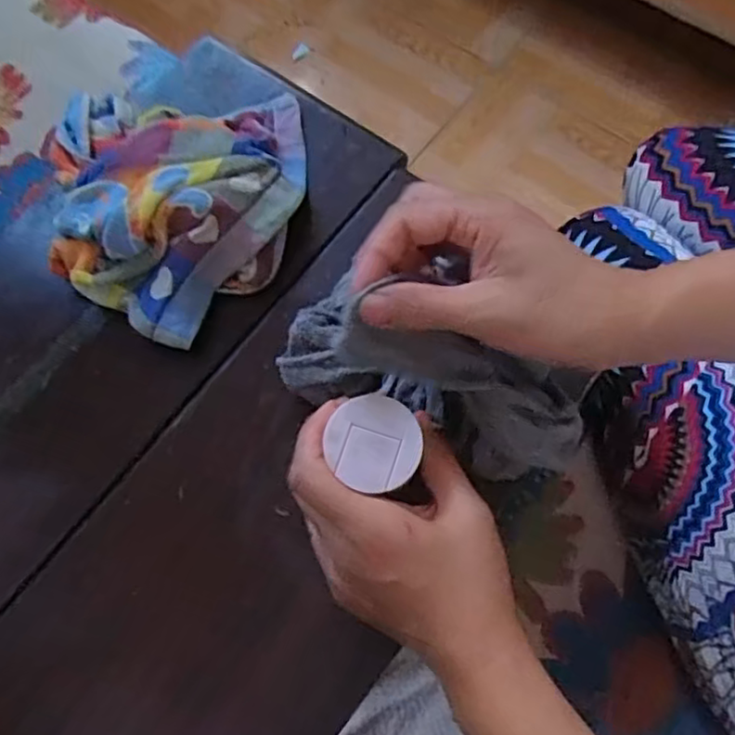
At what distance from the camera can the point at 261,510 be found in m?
0.393

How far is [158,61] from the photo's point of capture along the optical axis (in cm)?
68.4

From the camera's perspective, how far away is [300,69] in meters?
1.128

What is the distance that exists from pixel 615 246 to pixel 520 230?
25.6 centimetres

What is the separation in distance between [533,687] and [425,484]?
10.6 cm

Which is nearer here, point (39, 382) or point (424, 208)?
point (424, 208)

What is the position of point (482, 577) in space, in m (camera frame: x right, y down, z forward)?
(0.055, 0.101, 0.311)

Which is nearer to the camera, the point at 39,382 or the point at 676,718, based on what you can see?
the point at 39,382

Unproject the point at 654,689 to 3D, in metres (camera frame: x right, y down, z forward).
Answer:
(0.213, 0.239, 0.479)

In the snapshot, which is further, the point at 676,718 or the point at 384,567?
the point at 676,718

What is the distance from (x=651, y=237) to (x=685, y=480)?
19.6 cm

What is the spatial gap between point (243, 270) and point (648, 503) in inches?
13.00

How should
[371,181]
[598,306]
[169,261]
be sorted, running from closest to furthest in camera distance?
1. [598,306]
2. [169,261]
3. [371,181]

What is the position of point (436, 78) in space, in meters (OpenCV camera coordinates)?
(0.114, -0.476, 1.069)

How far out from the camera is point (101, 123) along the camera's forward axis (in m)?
0.474

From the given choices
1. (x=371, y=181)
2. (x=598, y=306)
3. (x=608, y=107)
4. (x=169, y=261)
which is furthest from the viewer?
(x=608, y=107)

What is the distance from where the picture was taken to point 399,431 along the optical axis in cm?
31.9

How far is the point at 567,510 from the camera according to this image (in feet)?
1.623

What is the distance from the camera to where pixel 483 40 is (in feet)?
3.554

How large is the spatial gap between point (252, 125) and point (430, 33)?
761mm

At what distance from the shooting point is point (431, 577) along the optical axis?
0.303 meters

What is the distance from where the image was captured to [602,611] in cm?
48.6

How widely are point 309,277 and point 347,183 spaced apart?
0.081 m
